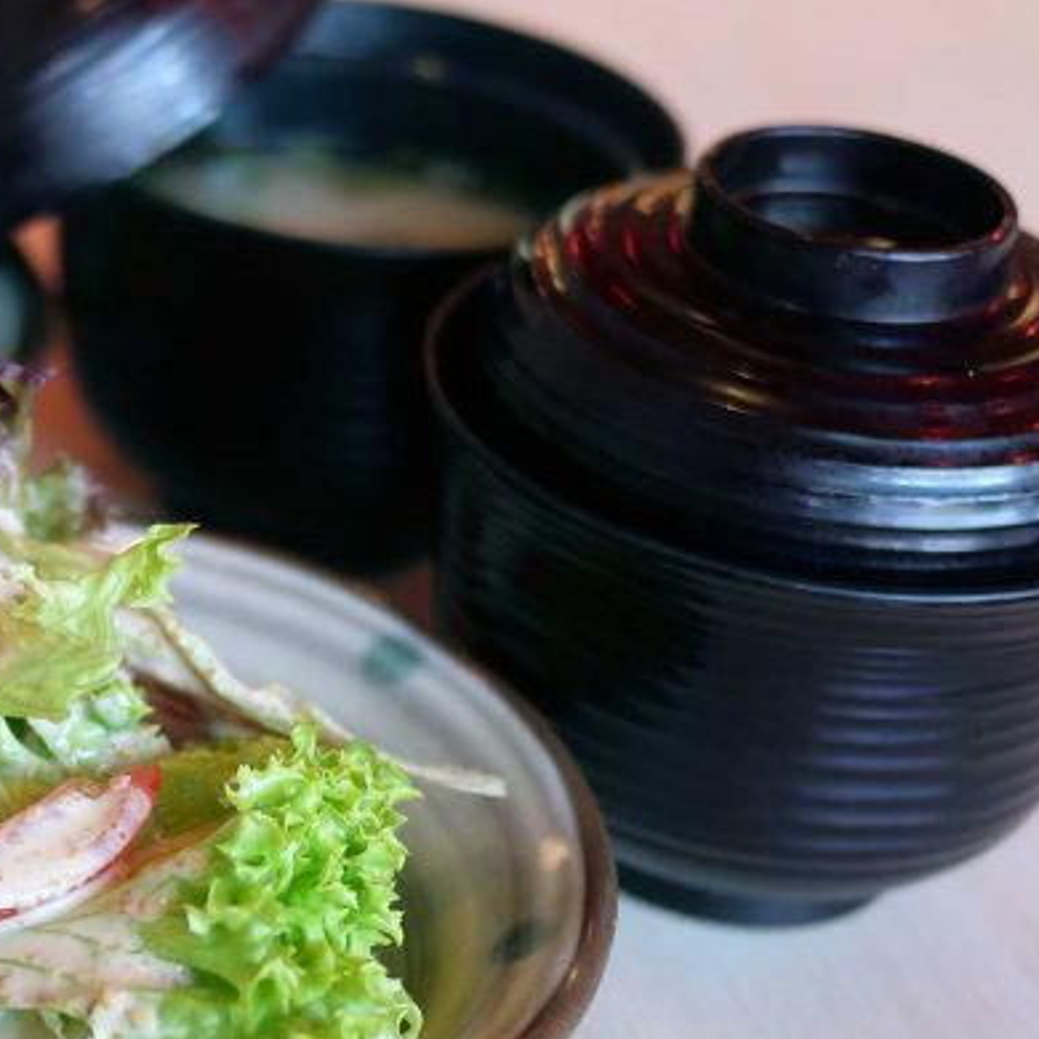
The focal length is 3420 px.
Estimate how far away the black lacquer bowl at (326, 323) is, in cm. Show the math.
Edge pixels: (486, 18), (166, 510)
Real size ≈ 10.4 cm
Size in the image = sqrt((486 - 166)^2 + (510 - 18)^2) = 587 px
Distance from the camera = focal length * real size / size in the image = 3420 * 10.4 / 587 = 60.6 cm
